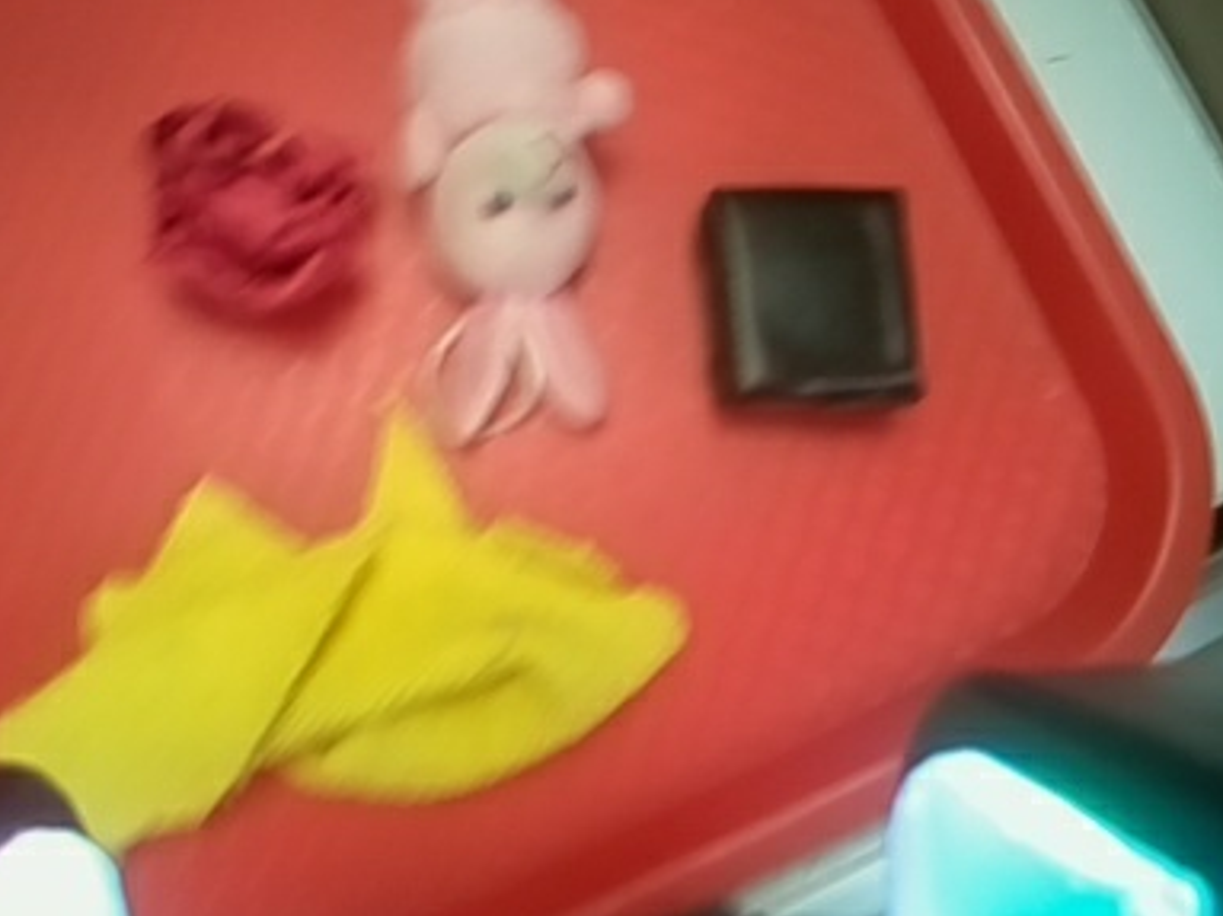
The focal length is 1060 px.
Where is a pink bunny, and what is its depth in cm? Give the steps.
Location: (502, 97)
Endpoints: (407, 171), (595, 184)
Apparent span = √((595 - 407)² + (184 - 171)²) = 188 px
Actual span ≈ 4.1 cm
Distance from the camera = focal length × actual span / apparent span = 1060 × 4.1 / 188 = 23.1 cm
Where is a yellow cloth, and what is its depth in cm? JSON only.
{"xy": [413, 655], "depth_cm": 22.2}
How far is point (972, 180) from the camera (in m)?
0.248
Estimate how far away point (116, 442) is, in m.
0.242
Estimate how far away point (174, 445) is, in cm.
24.2
